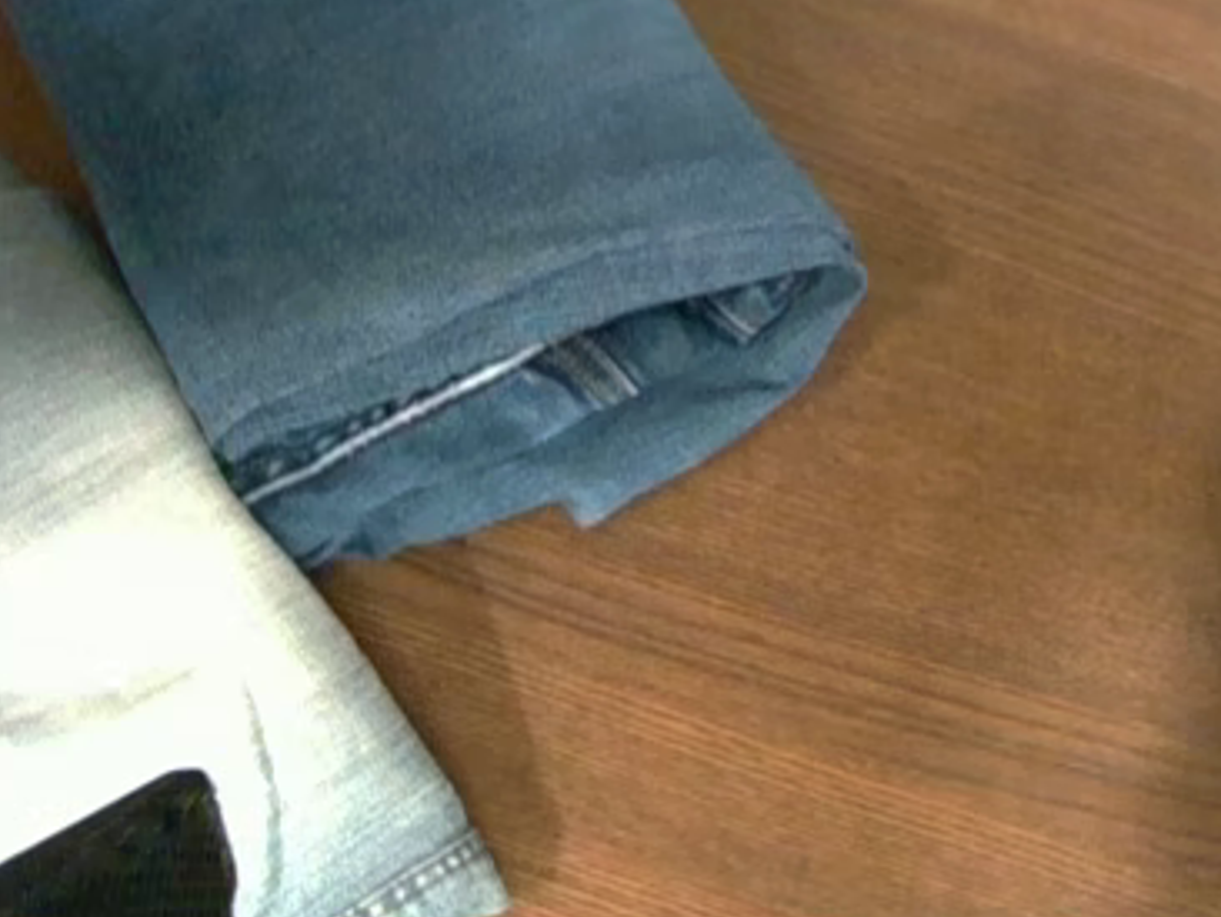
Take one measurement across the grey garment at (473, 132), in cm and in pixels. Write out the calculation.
Real size ≈ 18.1 cm
Edge pixels: (142, 303), (685, 24)
Size in pixels = sqrt((685 - 142)^2 + (303 - 24)^2) = 610 px
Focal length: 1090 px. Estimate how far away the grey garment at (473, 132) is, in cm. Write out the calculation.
Distance = focal length * real size / size in pixels = 1090 * 18.1 / 610 = 32.3 cm
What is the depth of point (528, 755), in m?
0.311
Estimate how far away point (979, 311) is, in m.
0.375
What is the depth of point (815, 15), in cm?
41.2
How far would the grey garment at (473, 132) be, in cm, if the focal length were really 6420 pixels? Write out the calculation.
Distance = focal length * real size / size in pixels = 6420 * 18.1 / 610 = 190.5 cm
